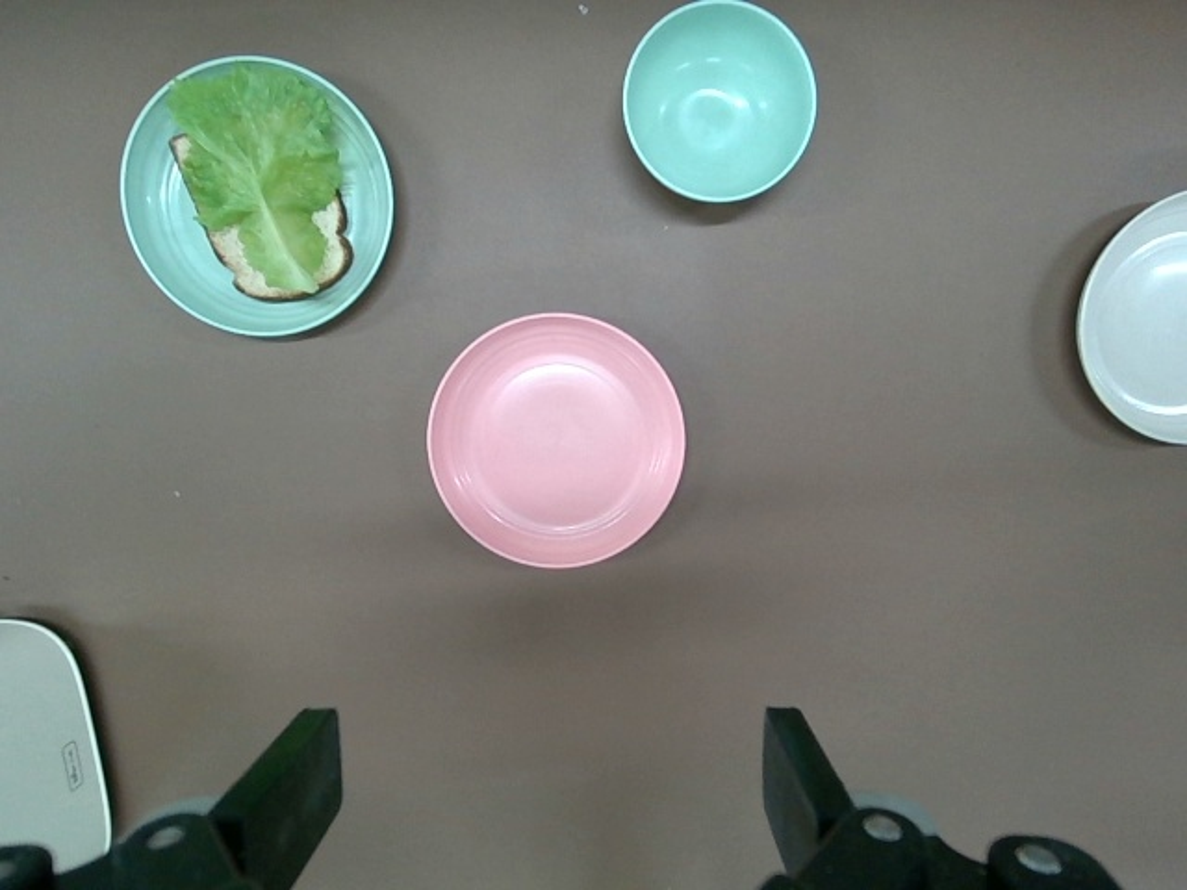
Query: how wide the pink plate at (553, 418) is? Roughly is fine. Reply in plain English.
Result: It measures about 20 cm.
